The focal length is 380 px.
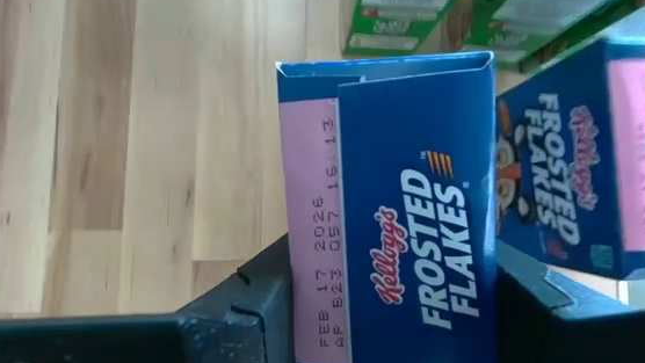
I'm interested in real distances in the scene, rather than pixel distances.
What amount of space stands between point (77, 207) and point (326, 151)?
0.771 ft

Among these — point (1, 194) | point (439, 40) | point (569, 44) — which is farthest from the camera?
point (1, 194)

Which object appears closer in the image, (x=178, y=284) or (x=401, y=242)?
(x=401, y=242)

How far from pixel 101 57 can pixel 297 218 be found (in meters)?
0.24

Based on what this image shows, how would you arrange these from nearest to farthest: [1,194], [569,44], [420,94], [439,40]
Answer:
[420,94] → [569,44] → [439,40] → [1,194]

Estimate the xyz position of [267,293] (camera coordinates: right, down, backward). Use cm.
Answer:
(-0.9, 1.9, -6.6)

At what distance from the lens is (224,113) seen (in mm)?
260

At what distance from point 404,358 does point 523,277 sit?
0.03 m

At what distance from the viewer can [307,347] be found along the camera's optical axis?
8.1 cm

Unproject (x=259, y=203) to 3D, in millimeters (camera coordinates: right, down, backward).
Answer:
(-42, 15, -258)

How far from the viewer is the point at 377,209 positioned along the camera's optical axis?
0.246 feet

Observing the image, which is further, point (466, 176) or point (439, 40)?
point (439, 40)

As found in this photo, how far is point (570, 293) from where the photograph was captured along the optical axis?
0.06 meters

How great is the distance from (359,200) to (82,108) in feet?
0.81

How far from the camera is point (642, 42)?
10.5cm

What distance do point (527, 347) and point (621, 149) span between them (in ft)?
0.24

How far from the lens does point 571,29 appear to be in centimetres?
17.1

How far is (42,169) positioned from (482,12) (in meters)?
0.27

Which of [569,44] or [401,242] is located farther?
[569,44]

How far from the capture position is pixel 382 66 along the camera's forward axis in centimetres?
7.3

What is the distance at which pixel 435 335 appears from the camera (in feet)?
0.25

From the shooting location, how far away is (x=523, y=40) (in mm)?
181

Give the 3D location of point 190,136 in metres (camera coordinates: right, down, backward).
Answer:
(-0.087, -0.030, -0.258)
